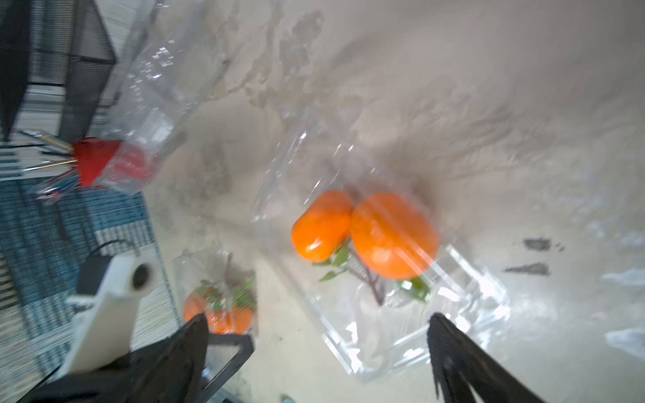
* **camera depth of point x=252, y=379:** 0.432 meters
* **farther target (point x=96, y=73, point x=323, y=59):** Point x=96, y=73
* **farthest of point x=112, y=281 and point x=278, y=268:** Point x=278, y=268
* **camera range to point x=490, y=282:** 0.171 meters
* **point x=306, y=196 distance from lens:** 0.267 meters
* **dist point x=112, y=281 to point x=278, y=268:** 0.177 meters
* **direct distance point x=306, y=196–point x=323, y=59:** 0.133 meters
